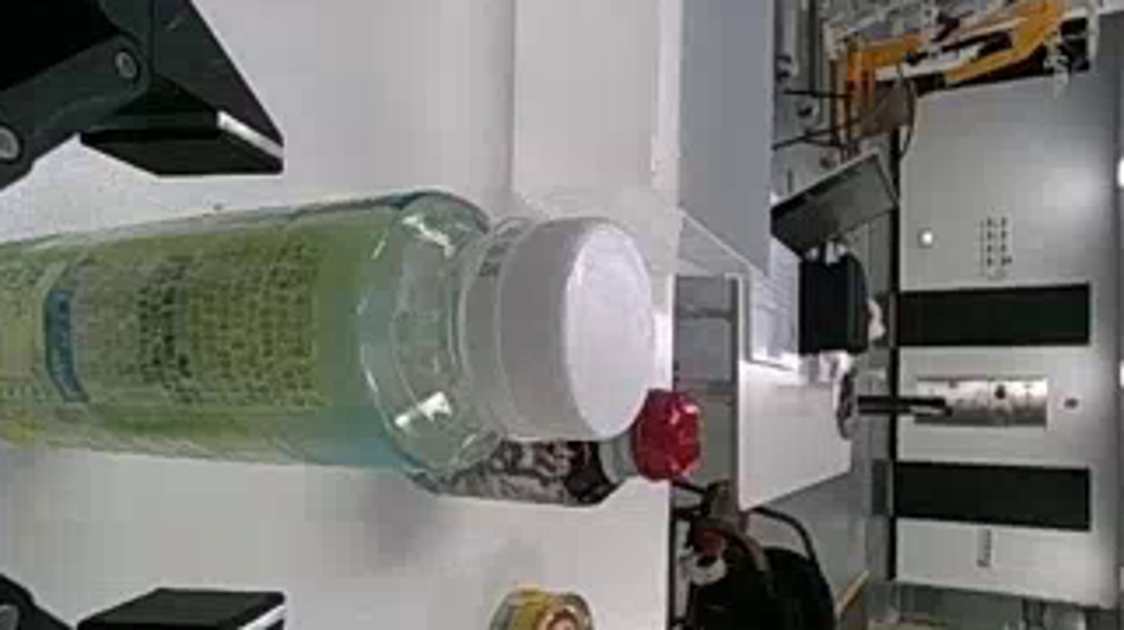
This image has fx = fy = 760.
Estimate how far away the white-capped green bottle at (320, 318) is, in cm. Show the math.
Actual size: about 4.9 cm
Edge pixels: (320, 204), (320, 463)
Size in the image = 463 - 204 = 259 px
Distance from the camera = focal length * actual size / size in the image = 760 * 4.9 / 259 = 14.4 cm
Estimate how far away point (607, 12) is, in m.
0.414
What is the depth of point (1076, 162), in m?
6.304
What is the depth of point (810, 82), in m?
5.074
